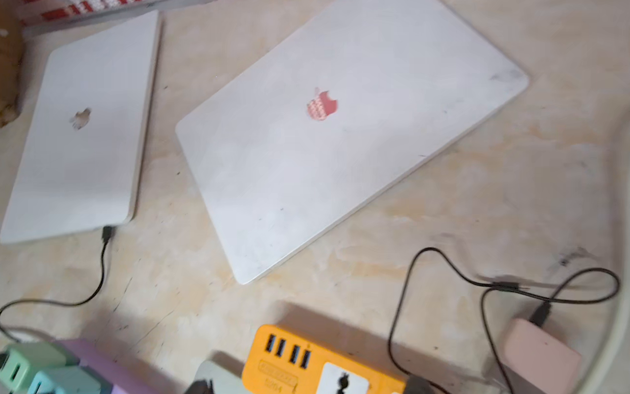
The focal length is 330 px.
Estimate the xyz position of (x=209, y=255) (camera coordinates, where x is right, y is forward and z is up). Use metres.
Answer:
(-0.110, 0.334, -0.057)

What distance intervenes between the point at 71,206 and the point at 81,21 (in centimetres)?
39.8

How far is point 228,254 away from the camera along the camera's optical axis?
313 millimetres

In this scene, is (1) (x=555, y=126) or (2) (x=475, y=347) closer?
(2) (x=475, y=347)

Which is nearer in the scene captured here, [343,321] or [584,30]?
[343,321]

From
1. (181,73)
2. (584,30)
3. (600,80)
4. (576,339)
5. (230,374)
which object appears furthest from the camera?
(181,73)

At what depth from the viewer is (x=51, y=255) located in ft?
1.305

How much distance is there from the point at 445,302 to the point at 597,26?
0.265 metres

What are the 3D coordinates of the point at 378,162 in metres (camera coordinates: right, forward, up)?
(0.056, 0.303, 0.028)

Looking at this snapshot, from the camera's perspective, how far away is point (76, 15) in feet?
2.058

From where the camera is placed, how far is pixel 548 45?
31.5 centimetres

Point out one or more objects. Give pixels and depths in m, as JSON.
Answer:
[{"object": "orange power strip", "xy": [288, 369], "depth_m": 0.243}, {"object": "pink charger", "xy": [541, 364], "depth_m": 0.211}]

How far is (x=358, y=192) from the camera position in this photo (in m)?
0.297

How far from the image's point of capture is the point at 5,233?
0.417m

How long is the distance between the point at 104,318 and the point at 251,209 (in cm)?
20.2

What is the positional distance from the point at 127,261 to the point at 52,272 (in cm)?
11.5

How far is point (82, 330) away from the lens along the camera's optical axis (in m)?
0.344

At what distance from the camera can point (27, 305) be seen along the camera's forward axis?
1.245ft
